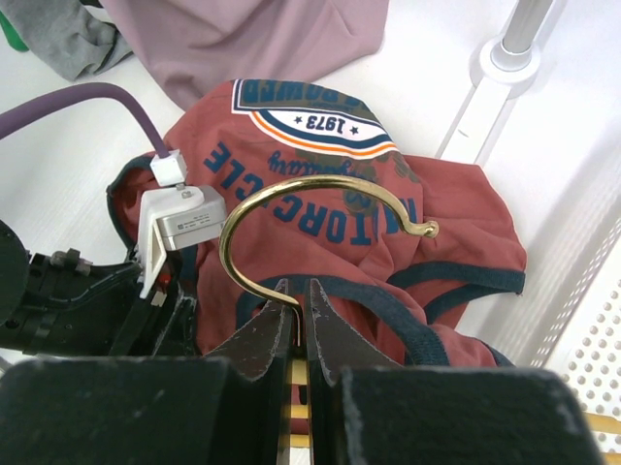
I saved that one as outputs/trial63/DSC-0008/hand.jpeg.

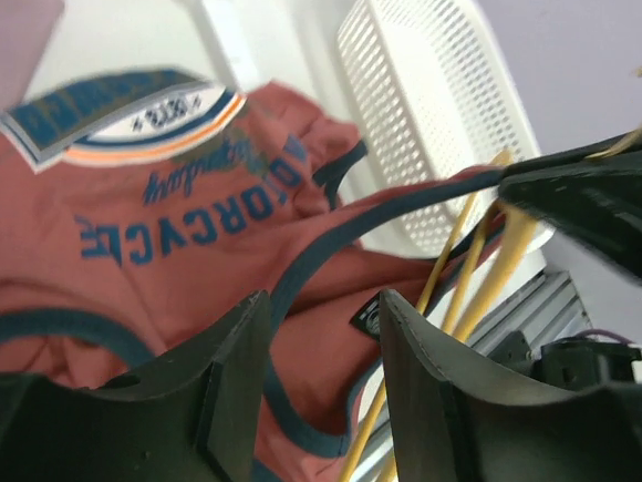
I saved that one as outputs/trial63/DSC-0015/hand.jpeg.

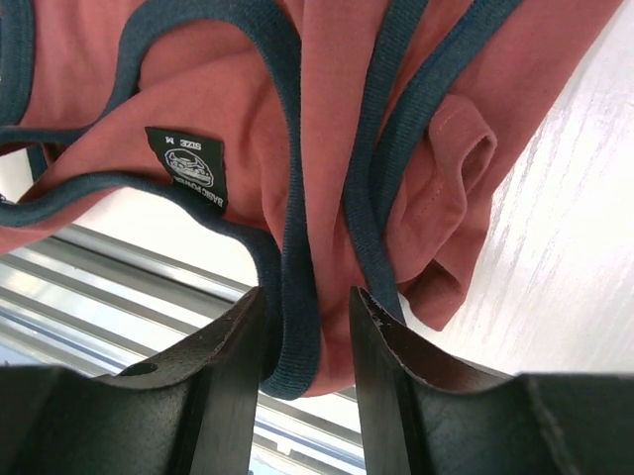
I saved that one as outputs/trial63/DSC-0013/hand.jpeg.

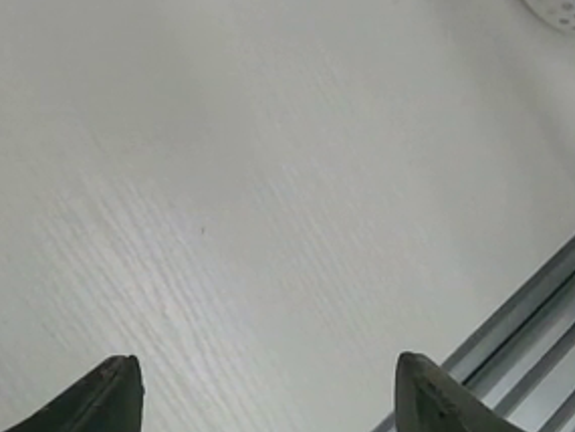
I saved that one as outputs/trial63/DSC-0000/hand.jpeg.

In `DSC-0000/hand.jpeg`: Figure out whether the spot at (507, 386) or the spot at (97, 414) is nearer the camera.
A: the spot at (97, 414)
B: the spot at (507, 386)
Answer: A
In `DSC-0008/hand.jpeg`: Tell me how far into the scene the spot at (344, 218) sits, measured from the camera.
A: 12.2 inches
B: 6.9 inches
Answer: A
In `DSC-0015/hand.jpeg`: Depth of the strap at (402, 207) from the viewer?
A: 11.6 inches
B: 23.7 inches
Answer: A
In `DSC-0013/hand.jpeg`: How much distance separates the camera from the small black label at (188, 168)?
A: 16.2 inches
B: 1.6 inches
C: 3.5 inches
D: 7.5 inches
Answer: D
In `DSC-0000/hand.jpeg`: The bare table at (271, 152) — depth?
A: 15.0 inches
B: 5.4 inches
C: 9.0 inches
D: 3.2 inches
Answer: A
